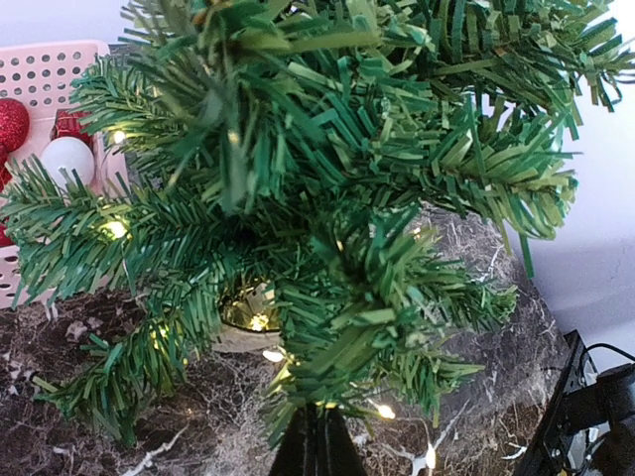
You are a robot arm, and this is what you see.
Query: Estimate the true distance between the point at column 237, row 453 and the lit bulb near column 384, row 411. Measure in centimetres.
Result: Around 12.9 cm.
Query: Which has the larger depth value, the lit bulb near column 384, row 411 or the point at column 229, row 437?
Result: Probably the lit bulb near column 384, row 411.
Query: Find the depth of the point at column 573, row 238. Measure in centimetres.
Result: 49.1 cm or so.
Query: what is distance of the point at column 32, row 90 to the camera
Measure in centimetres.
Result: About 22.0 cm from the camera.
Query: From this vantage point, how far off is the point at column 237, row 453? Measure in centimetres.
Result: It's roughly 19.4 cm from the lens.
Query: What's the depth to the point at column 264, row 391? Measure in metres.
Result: That's 0.228 m.
